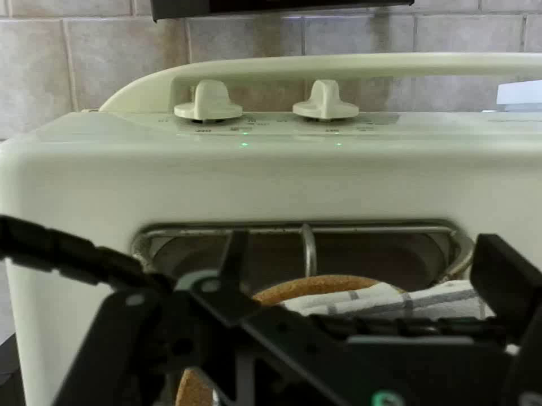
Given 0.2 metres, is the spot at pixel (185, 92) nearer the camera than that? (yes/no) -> No.
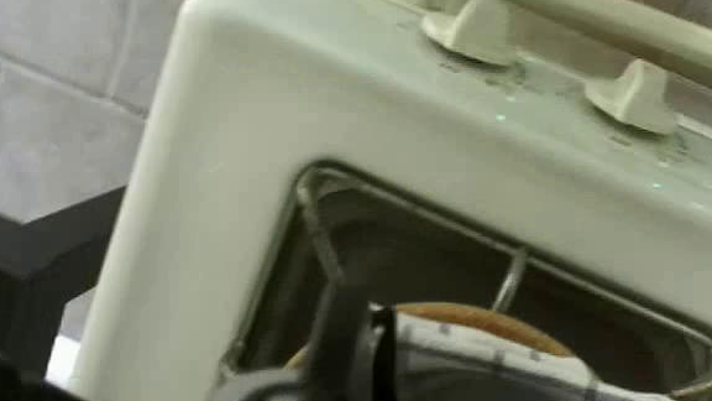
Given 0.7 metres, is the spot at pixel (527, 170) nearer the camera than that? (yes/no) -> Yes.
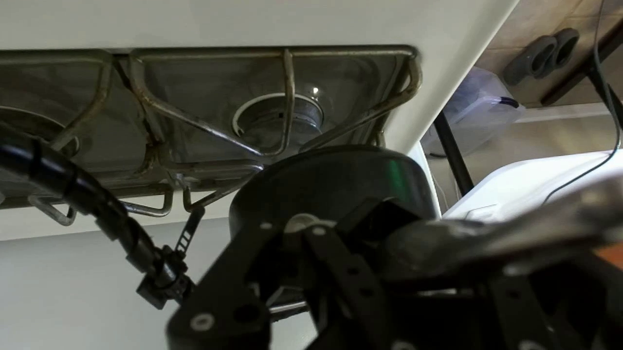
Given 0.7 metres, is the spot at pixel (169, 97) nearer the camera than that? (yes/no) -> Yes.
